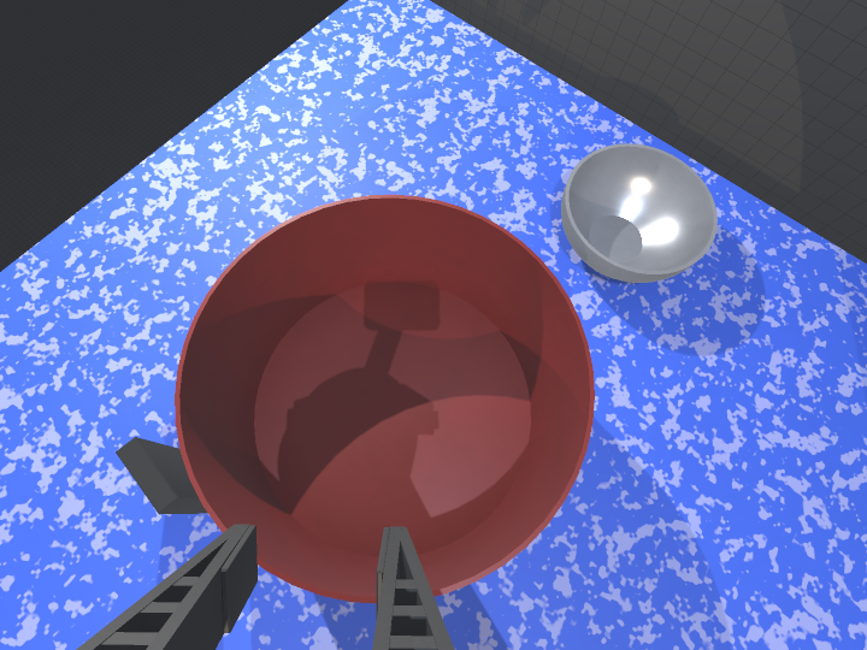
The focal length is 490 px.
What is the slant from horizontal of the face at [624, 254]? 0°
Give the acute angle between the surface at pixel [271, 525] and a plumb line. 6°
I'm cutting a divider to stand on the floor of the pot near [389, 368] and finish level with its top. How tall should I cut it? 4.5 in
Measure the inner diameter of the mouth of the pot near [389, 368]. 9.6 in
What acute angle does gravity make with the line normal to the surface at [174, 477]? 90°
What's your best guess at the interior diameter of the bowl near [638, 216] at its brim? 5.0 in
